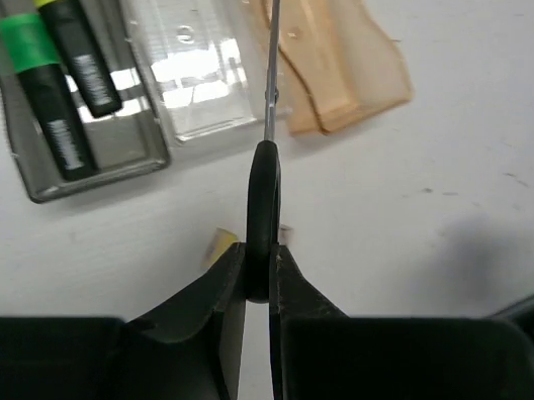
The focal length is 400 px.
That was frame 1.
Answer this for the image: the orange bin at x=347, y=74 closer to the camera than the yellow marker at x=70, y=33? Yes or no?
no
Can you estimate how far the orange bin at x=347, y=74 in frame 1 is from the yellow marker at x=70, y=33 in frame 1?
8.4 in
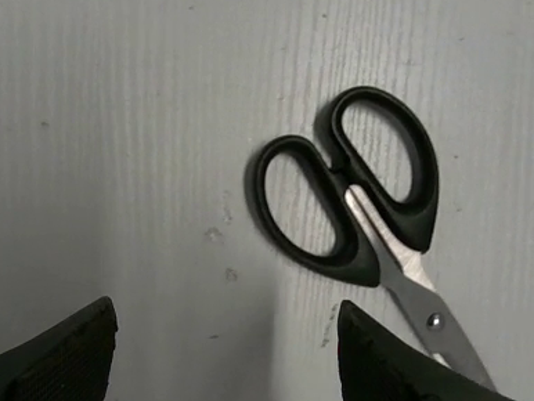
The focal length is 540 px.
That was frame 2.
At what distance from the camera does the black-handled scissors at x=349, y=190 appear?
7.5 in
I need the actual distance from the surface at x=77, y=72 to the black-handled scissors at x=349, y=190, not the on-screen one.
3.9 in
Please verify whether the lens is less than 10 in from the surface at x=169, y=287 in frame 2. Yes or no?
yes
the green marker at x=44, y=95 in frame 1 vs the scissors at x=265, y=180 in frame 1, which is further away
the green marker
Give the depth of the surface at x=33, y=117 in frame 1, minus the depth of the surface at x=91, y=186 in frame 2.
3.2 in
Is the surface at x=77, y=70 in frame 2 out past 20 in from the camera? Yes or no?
no
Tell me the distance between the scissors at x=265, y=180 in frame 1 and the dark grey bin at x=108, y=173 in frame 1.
6.7 in
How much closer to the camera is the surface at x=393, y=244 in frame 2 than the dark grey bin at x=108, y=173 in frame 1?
3.5 in
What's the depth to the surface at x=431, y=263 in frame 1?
15.2 in
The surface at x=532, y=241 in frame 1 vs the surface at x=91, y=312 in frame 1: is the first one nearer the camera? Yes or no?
no
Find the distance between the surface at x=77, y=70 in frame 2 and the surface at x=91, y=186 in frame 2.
1.5 in
